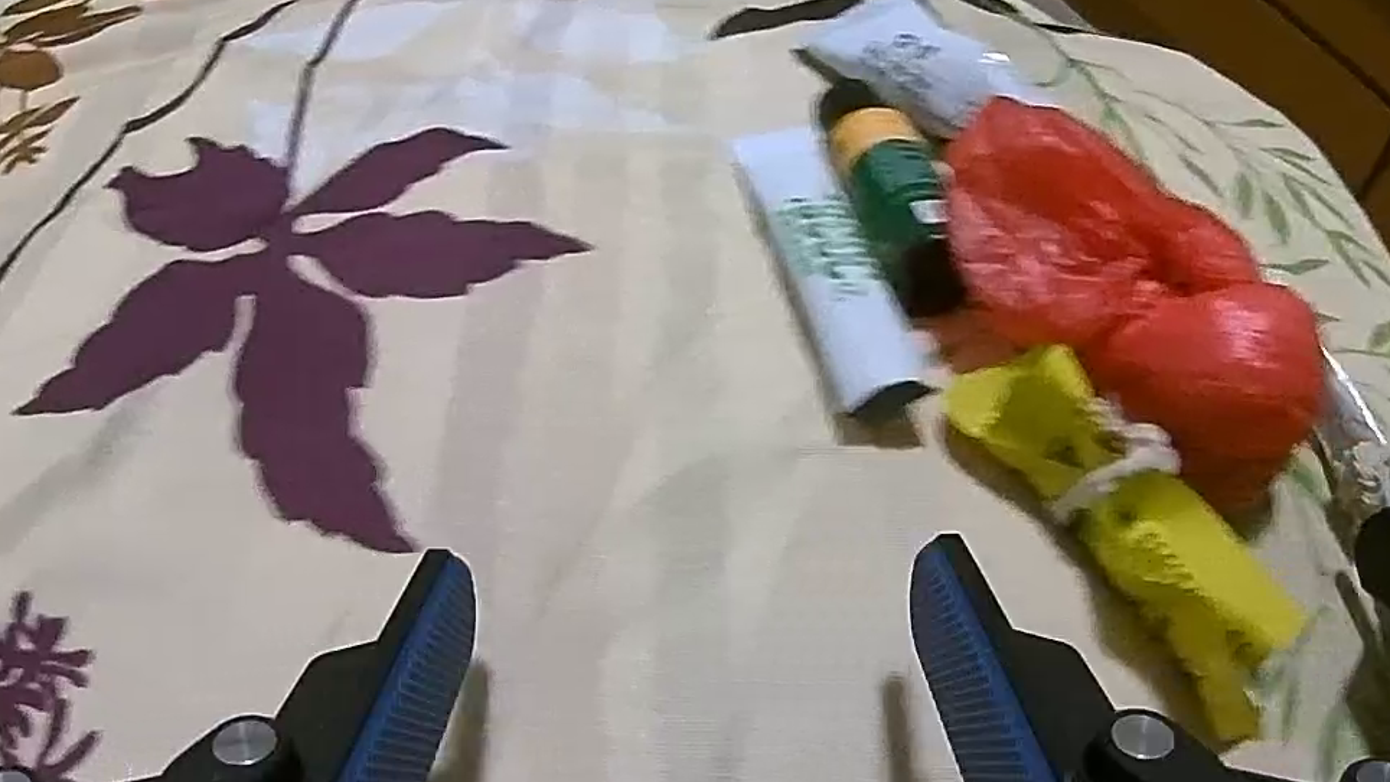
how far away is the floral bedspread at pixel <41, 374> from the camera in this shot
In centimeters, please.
Roughly 16.0 centimeters.
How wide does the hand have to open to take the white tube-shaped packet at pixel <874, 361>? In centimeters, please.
Roughly 1.9 centimeters.
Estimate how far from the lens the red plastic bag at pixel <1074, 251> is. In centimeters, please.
Roughly 16.4 centimeters.
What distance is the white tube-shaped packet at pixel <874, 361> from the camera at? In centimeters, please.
Roughly 16.5 centimeters.
